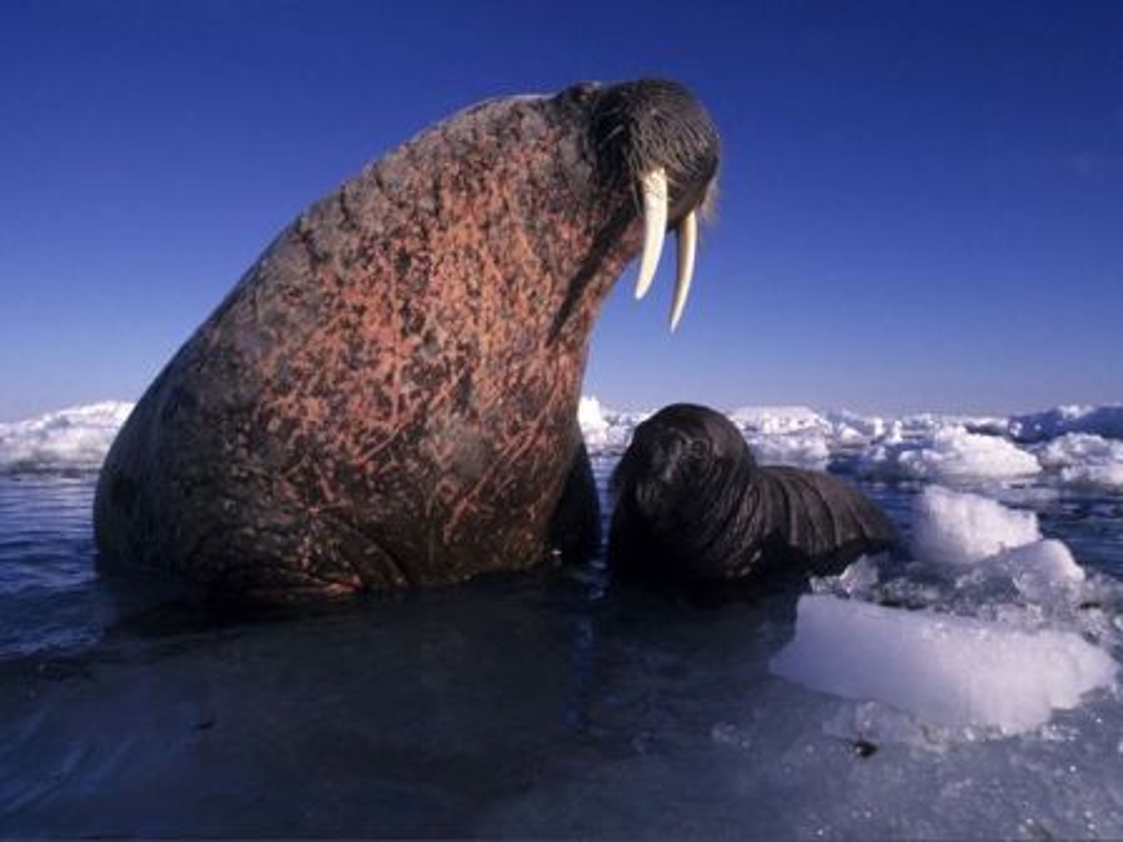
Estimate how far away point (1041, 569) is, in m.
3.73
